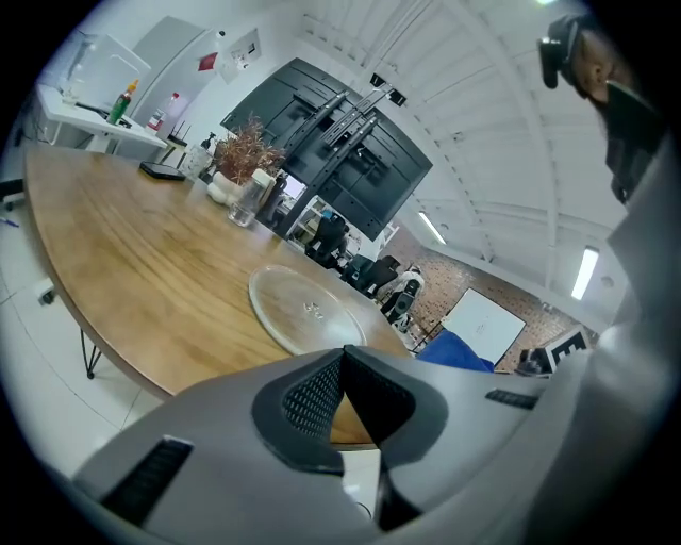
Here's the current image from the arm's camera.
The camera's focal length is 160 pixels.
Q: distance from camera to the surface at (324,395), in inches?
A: 3.1 inches
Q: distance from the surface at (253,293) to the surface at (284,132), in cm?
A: 93.6 centimeters
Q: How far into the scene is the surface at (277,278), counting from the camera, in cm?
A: 30.1 centimeters
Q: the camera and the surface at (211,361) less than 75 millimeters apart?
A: no
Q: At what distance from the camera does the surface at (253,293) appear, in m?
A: 0.215 meters
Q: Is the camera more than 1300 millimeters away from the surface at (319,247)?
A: yes
